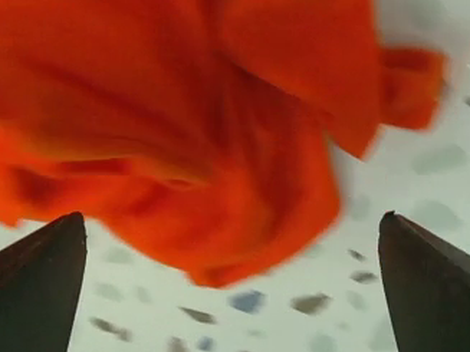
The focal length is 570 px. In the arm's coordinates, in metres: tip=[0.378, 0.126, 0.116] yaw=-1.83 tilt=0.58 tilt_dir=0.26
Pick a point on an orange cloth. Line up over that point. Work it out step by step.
Orange cloth: at (101, 12)
Where the gripper would land: (293, 138)
Offset right in the image ≈ -0.052 m
Offset up in the image ≈ 0.050 m
Image right, in the arm's axes = (cos(yaw), sin(yaw)) = (cos(-1.83), sin(-1.83)) = (-0.256, -0.967)
Image up, in the arm's axes = (-sin(yaw), cos(yaw)) = (0.967, -0.256)
Move = offset right · image right + offset up · image up = -0.052 · (-0.256, -0.967) + 0.050 · (0.967, -0.256) = (0.062, 0.037) m
Goal = tip + move = (0.378, 0.126) + (0.062, 0.037) = (0.440, 0.163) m
Distance to move = √(0.062² + 0.037²) = 0.072 m
Lined up before moving (within 0.02 m)? 0.072 ≥ 0.02, so no
